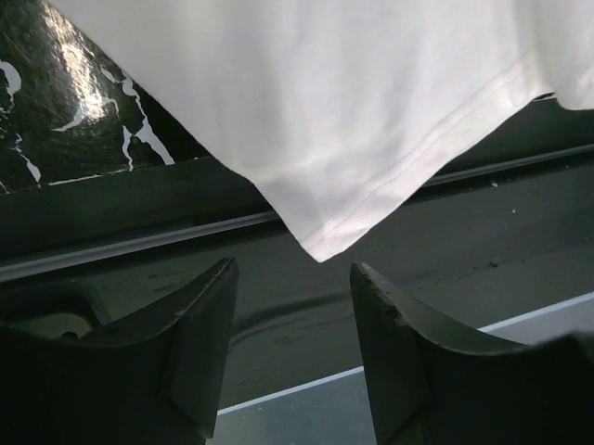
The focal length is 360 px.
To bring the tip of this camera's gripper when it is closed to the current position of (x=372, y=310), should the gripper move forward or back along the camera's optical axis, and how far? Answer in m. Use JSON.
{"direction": "back", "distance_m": 0.037}

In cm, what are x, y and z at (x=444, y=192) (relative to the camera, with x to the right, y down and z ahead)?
(7.8, -1.8, 19.4)

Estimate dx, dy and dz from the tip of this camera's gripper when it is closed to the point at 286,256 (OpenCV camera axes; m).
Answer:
(-0.004, -0.004, 0.033)

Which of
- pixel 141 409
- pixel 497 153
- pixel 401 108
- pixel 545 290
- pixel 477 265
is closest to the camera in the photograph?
pixel 141 409

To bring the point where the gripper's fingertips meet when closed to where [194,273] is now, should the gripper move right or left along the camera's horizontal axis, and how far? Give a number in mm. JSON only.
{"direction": "left", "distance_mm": 48}

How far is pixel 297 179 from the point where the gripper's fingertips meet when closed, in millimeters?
44

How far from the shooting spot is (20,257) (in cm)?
15.1

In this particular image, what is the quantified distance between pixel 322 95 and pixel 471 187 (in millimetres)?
103

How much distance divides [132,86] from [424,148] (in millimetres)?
128

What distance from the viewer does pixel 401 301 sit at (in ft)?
0.331

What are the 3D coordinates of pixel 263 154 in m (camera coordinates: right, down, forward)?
(-0.015, -0.031, 0.155)

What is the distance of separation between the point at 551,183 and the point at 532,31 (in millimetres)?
95

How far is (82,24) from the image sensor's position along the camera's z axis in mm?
115

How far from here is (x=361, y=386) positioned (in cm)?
25.7

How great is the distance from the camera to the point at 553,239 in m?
0.237

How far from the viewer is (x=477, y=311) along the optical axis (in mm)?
251

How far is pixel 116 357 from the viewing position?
2.12 inches

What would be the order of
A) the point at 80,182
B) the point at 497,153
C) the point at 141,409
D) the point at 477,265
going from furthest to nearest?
1. the point at 477,265
2. the point at 497,153
3. the point at 80,182
4. the point at 141,409

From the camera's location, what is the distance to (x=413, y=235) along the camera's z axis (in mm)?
200

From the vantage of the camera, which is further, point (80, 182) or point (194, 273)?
point (194, 273)

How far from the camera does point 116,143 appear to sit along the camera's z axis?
0.136 m

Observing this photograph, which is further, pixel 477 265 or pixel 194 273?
pixel 477 265

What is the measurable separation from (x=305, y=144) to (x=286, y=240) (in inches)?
1.91

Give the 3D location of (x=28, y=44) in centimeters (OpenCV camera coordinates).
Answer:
(-8.6, -5.8, 11.4)

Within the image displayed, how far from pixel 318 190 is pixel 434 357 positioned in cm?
11.7

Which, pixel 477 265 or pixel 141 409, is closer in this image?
pixel 141 409
